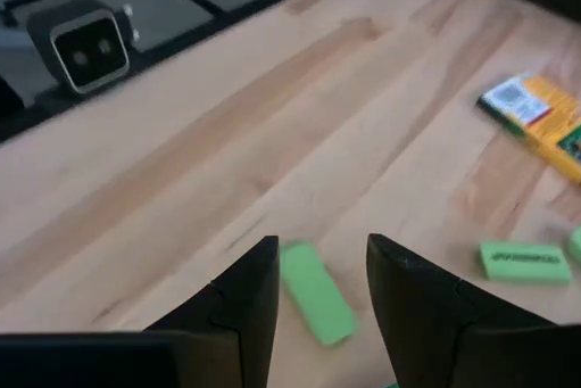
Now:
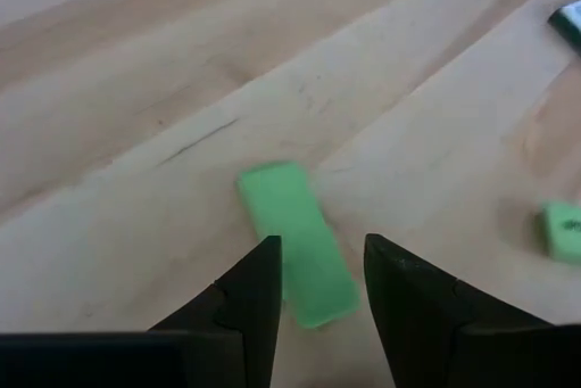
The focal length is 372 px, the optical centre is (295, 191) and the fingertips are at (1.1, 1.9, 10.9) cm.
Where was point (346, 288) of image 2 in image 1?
[347, 318]
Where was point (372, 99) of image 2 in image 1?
[352, 187]
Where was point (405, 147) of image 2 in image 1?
[378, 217]
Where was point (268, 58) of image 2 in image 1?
[278, 170]
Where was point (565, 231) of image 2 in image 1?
[493, 261]
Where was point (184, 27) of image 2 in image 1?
[220, 159]
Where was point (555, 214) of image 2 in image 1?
[485, 250]
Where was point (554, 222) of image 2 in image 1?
[485, 256]
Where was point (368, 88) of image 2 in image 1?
[349, 179]
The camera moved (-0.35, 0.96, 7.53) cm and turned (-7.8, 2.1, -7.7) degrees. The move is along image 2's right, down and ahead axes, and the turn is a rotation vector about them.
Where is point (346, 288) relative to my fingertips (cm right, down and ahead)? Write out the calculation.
Same point in image 1: (347, 318)
Lens distortion: small
Corrected for the turn = (347, 318) rotated by (7.8, -2.1, 7.7) degrees = (318, 268)
Shift in x = 318 - 346 = -28 px
Pixels from centre = 318 - 295 = 23 px
Depth = (focal length · move right - pixels from centre · move ahead) / shift = (372 · (-0.35) - 23 · 7.53) / (-28) = (-130.2 - 173.19) / (-28) = -303.39 / (-28) = 10.8 cm
Right of the camera = (x - centre x) · depth / focal length = (346 - 295) · 10.8 / 372 = 1.5 cm
Down from the camera = (y - centre y) · depth / focal length = (288 - 191) · 10.8 / 372 = 2.8 cm
Offset = (right, down, depth) - fingertips = (1.5, 2.8, 10.8) - (1.1, 1.9, 10.9) = (0.4, 0.9, -0.1) cm
Between the fingers? yes
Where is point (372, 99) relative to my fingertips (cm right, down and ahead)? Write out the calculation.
Same point in image 1: (352, 187)
Lens distortion: small
Corrected for the turn = (352, 187) rotated by (7.8, -2.1, 7.7) degrees = (342, 143)
Shift in y = 143 - 99 = 44 px
Pixels from centre = 143 - 191 = -48 px
Depth = (focal length · move down - pixels from centre · move ahead) / shift = (372 · 0.96 - (-48) · 7.53) / 44 = (357.12 - (-361.44)) / 44 = 718.56 / 44 = 16.3 cm
Right of the camera = (x - centre x) · depth / focal length = (372 - 295) · 16.3 / 372 = 3.4 cm
Down from the camera = (y - centre y) · depth / focal length = (99 - 191) · 16.3 / 372 = -4.0 cm
Offset = (right, down, depth) - fingertips = (3.4, -4.0, 16.3) - (1.1, 1.9, 10.9) = (2.3, -5.9, 5.4) cm
Between the fingers? no
